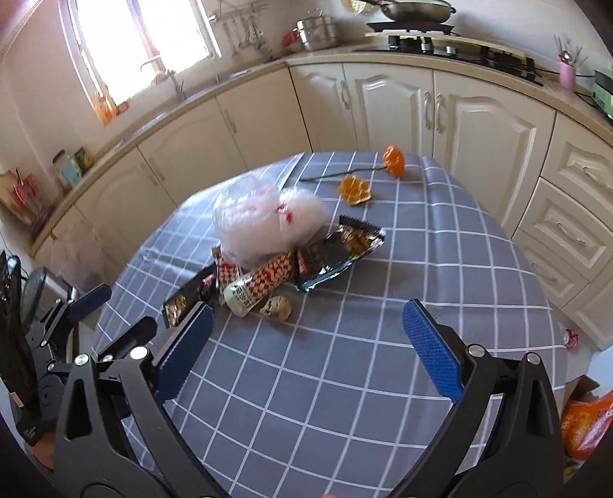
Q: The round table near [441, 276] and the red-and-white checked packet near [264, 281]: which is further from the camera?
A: the red-and-white checked packet
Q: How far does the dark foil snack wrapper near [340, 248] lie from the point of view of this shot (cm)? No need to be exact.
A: 21 centimetres
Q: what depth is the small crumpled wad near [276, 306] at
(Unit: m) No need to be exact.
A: 0.19 metres
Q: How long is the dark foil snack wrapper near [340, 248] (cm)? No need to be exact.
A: 9 centimetres
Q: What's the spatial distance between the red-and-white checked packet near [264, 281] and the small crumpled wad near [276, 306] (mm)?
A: 30 millimetres
